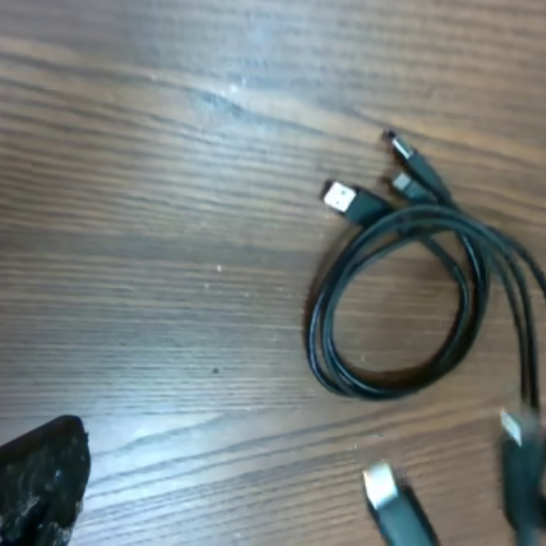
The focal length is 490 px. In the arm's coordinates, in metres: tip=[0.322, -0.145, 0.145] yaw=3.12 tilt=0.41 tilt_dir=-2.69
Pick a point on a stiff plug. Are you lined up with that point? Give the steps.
Stiff plug: at (340, 196)
Going straight down, the gripper lands at: (215, 260)
Offset right in the picture ≈ 0.061 m
Offset up in the picture ≈ 0.029 m
Picture right, in the arm's axes = (cos(yaw), sin(yaw)) = (cos(3.12), sin(3.12)) = (-1.000, 0.022)
Picture up, in the arm's axes = (-sin(yaw), cos(yaw)) = (-0.022, -1.000)
Move = offset right × picture right + offset up × picture up = 0.061 × (-1.000, 0.022) + 0.029 × (-0.022, -1.000) = (-0.062, -0.028) m
New position = tip + move = (0.322, -0.145) + (-0.062, -0.028) = (0.260, -0.173) m
Length of the move = √((-0.062)² + (-0.028)²) = 0.068 m
Lined up (within 0.02 m)? 0.068 ≥ 0.02, so no
